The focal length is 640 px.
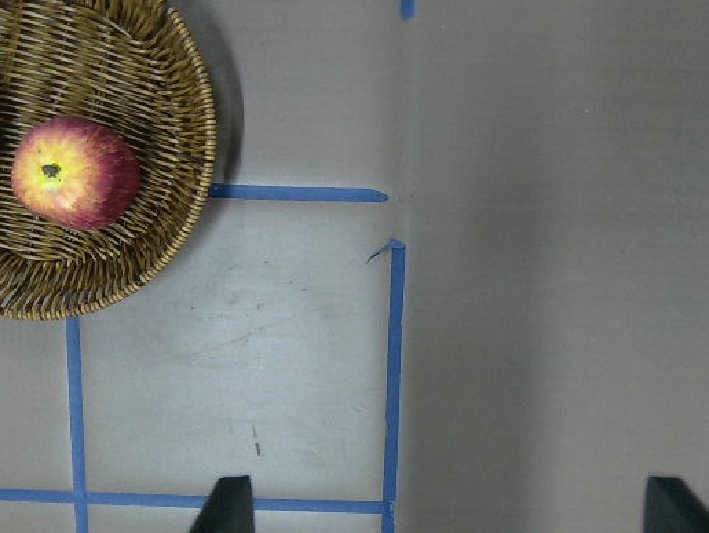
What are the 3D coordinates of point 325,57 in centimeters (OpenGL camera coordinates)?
(-1.9, 14.3, -44.2)

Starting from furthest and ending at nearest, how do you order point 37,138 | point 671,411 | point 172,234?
1. point 671,411
2. point 172,234
3. point 37,138

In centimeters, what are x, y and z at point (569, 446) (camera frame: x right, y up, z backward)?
(16.1, -13.5, -46.8)

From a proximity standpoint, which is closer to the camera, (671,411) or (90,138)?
(90,138)

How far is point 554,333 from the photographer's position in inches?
18.01

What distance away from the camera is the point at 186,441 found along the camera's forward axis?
480 mm

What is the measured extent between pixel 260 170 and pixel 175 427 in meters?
0.201

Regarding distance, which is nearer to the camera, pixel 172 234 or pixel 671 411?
pixel 172 234

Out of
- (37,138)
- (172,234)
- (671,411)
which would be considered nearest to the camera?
(37,138)

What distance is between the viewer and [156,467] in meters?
0.483

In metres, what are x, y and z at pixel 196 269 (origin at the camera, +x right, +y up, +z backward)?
(-0.113, -0.002, -0.464)

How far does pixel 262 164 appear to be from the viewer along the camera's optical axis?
1.484 ft

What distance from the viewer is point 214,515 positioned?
0.422 ft

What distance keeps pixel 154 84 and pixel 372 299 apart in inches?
8.26

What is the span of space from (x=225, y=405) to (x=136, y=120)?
0.695 ft

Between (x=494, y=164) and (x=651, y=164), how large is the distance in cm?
10.9

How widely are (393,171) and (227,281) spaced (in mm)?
142

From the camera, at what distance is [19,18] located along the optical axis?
1.448ft

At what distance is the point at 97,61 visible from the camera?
445mm

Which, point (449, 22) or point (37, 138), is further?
point (449, 22)

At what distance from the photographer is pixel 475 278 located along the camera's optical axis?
455mm

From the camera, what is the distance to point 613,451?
1.530 feet

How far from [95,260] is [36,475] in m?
0.175
